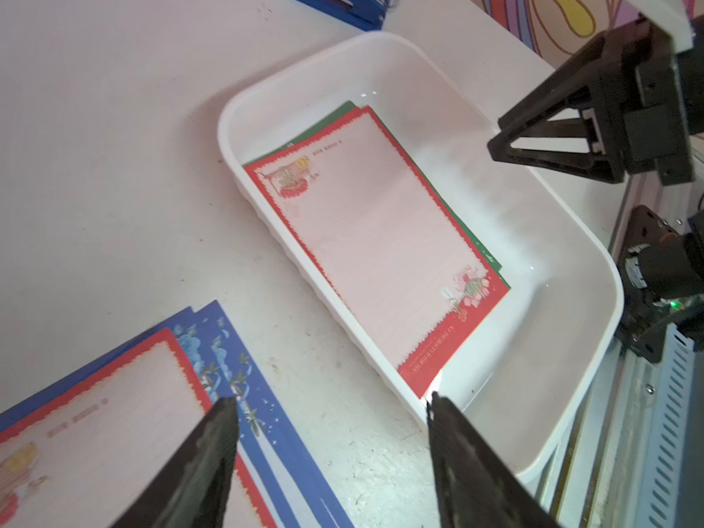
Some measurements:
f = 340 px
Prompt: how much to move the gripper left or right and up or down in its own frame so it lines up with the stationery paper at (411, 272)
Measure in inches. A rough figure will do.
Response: Right 3 in; down 4 in

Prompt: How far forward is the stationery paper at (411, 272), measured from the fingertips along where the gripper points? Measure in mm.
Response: 220 mm

